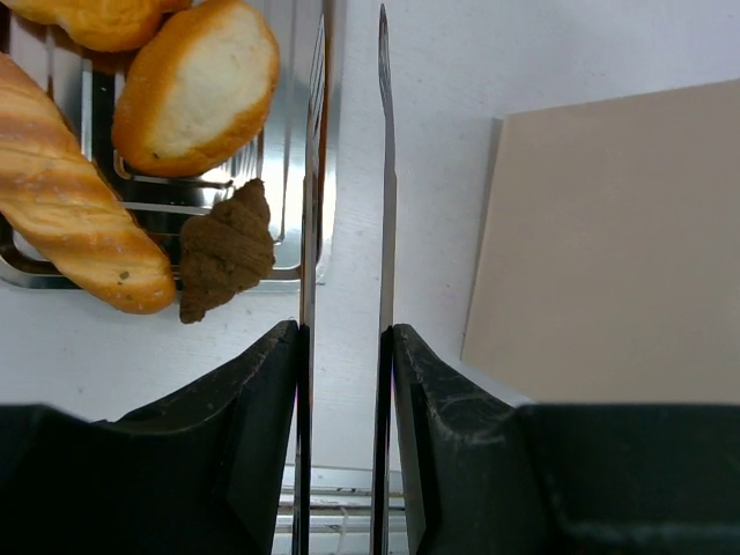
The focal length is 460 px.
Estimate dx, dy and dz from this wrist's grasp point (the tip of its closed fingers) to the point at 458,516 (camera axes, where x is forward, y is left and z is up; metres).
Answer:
(-0.090, -0.018, -0.014)

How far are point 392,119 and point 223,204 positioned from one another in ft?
0.584

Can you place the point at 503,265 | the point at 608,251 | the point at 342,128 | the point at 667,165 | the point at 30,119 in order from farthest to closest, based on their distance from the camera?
the point at 503,265
the point at 342,128
the point at 608,251
the point at 667,165
the point at 30,119

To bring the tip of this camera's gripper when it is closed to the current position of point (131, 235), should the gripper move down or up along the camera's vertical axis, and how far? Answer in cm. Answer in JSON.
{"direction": "up", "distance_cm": 5.0}

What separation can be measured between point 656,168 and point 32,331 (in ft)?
1.541

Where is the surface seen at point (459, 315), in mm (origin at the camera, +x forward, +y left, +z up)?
(480, -104, -35)

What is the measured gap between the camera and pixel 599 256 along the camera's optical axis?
35.3 cm

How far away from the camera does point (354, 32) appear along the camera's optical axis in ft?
1.315

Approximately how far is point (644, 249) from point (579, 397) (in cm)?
12.4

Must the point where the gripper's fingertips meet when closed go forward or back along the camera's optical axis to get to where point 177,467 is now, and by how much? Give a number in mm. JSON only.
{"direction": "back", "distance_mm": 94}

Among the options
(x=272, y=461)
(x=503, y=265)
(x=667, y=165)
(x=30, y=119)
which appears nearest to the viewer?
(x=272, y=461)

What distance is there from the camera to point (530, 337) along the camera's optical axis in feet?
1.337

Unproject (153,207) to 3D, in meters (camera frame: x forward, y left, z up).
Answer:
(0.355, 0.164, 0.059)

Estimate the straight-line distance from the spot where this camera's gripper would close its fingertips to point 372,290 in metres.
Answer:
0.290

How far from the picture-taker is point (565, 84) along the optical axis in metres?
0.499

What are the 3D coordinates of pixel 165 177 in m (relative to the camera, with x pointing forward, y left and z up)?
(0.357, 0.154, 0.083)

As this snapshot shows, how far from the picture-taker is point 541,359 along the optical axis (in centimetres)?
39.4

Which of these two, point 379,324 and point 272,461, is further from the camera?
point 379,324

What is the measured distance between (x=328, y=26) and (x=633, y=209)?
0.944 feet

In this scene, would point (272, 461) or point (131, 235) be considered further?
point (131, 235)

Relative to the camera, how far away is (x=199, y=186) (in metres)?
0.368

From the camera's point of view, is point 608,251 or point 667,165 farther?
point 608,251

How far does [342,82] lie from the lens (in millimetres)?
403

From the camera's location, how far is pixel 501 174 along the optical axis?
0.457m

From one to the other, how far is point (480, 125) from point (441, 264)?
0.484 ft

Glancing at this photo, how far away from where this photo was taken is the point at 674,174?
1.011 ft

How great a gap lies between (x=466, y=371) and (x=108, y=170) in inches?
15.23
